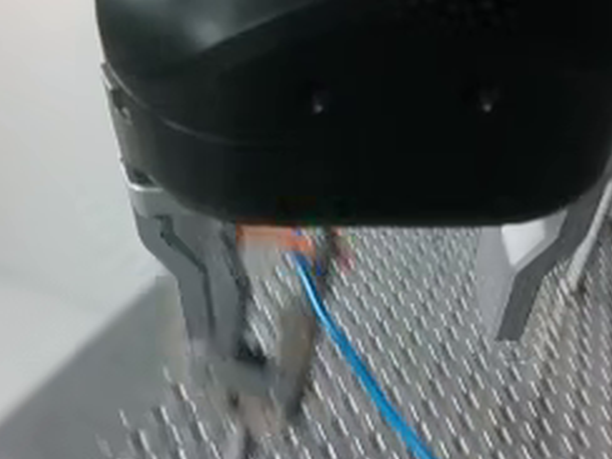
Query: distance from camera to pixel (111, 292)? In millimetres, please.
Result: 1542
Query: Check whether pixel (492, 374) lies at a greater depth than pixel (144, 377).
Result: Yes
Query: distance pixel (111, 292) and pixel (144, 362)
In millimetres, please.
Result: 1183
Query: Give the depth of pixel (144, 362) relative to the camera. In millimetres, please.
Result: 402
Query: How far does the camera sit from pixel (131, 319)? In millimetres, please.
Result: 435
